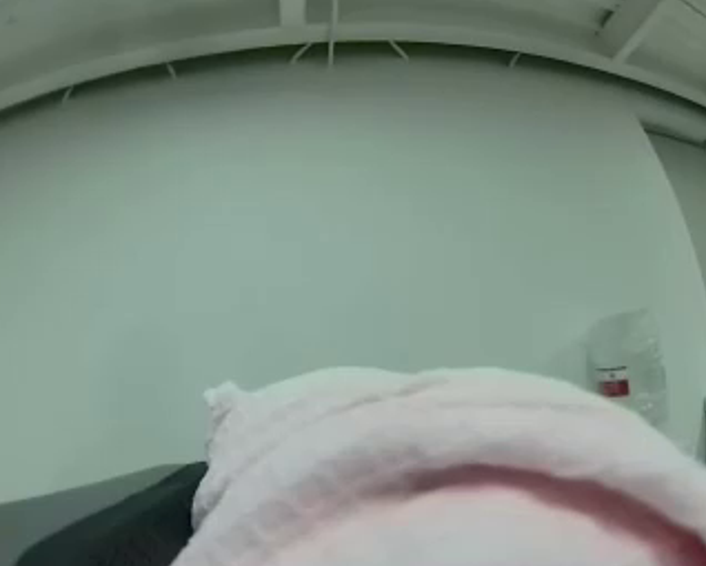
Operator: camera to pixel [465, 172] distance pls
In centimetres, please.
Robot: The distance from the camera to pixel [465, 172] is 149 cm.
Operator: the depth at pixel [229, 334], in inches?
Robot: Pixel [229, 334] appears at a camera distance of 43 in.
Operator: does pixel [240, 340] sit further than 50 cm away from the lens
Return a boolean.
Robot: True
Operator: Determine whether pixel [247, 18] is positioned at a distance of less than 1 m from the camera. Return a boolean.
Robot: False
